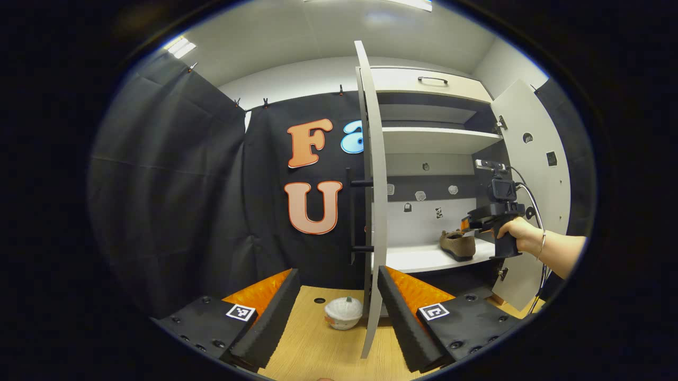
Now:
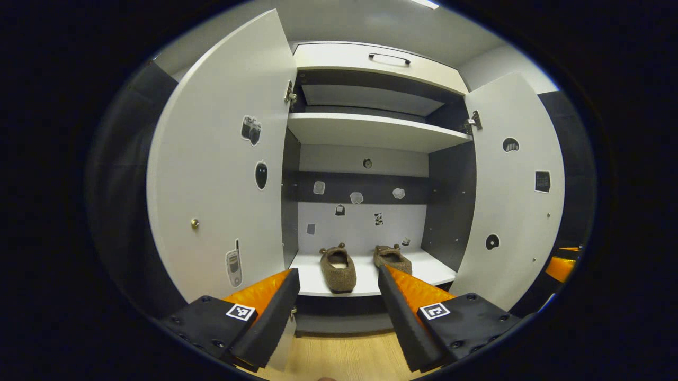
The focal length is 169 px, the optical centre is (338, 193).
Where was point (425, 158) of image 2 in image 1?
[470, 158]
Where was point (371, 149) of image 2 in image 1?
[427, 155]
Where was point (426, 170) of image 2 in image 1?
[471, 168]
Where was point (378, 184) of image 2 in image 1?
[436, 183]
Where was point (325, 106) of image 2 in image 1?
[389, 124]
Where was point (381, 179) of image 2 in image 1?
[438, 179]
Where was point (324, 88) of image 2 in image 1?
[389, 110]
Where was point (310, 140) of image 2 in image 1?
hidden
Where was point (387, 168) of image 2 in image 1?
[442, 169]
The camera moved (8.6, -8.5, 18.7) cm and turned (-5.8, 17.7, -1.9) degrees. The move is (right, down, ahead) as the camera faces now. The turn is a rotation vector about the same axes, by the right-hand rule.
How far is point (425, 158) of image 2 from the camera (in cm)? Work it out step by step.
In image 1: (470, 158)
Lens distortion: too large to triangulate
Depth by eye ≈ 59.5 cm
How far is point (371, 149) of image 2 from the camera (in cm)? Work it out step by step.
In image 1: (427, 155)
Lens distortion: too large to triangulate
Depth by eye ≈ 59.2 cm
